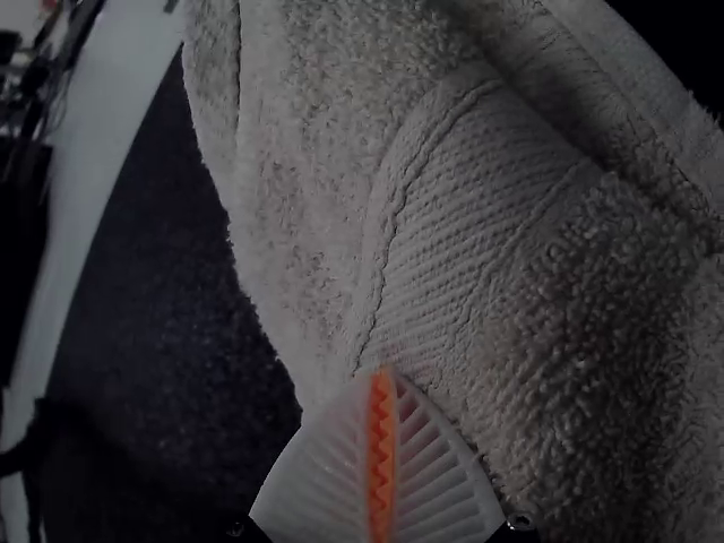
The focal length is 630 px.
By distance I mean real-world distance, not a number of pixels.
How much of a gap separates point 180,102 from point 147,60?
0.20m

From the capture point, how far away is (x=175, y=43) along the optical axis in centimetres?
43.0

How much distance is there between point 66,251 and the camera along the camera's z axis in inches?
21.81

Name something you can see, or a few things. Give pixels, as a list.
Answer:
- terry cloth (474, 215)

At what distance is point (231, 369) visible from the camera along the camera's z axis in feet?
0.70

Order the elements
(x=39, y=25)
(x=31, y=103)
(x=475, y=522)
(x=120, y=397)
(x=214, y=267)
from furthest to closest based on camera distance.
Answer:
(x=39, y=25), (x=31, y=103), (x=120, y=397), (x=214, y=267), (x=475, y=522)

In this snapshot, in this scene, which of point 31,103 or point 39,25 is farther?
point 39,25

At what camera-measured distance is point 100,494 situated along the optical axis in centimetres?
30.4

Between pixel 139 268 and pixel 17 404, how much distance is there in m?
0.49

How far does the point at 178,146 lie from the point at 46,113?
40.45 inches

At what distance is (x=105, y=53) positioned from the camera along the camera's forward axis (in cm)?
70.8

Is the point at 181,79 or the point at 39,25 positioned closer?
the point at 181,79

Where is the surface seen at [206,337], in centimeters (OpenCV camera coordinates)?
(-6.3, 2.1, 23.5)

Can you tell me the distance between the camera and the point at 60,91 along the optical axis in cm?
102.3

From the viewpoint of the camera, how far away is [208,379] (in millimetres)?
227

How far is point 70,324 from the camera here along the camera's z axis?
417mm

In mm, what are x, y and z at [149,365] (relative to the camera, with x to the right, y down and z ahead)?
(-103, 39, 274)

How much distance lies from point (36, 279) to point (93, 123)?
0.719 feet
